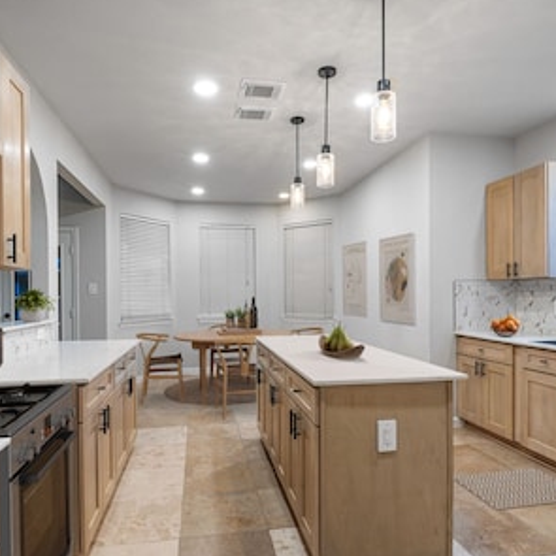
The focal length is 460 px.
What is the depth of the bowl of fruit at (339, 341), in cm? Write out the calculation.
Edges: (319, 345), (363, 345)
True span ~ 25.5 cm
Apparent span = 363 - 319 = 44 px
Depth = focal length * true span / apparent span = 460 * 25.5 / 44 = 266.6 cm
